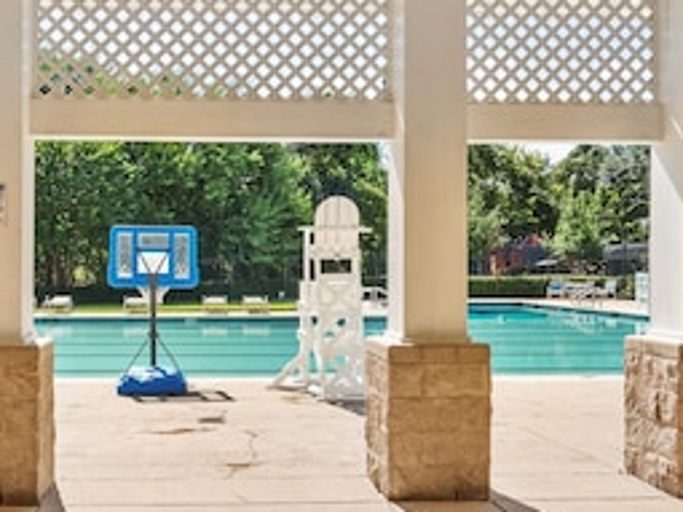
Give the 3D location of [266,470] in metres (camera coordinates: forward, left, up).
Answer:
(5.99, 0.50, -1.38)

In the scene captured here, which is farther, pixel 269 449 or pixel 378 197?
pixel 378 197

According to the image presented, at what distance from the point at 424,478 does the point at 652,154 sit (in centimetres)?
252

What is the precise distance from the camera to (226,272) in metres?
25.1

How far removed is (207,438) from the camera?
6.98 metres

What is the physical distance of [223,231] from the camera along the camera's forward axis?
24848mm

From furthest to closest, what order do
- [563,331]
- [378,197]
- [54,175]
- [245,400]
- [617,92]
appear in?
[378,197] → [54,175] → [563,331] → [245,400] → [617,92]

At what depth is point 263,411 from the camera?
27.0ft

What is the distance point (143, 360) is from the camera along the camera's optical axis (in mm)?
13074

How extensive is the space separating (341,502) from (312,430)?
2.14 meters

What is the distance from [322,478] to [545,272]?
30.1 m

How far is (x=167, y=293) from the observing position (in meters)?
22.9

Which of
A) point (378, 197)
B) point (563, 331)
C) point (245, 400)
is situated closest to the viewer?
point (245, 400)

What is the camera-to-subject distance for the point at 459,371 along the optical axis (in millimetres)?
5354

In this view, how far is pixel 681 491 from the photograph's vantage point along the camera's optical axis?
563 cm

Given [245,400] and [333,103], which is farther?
[245,400]

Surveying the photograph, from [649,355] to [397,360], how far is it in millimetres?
1677

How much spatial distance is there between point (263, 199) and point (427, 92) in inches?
775

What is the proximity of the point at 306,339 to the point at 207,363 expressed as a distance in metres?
3.71

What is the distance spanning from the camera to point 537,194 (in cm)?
3537

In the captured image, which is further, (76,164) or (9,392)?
(76,164)

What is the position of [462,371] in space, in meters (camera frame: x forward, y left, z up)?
(5.35, -0.65, -0.64)

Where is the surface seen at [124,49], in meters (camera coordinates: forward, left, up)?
(5.45, 1.31, 1.24)
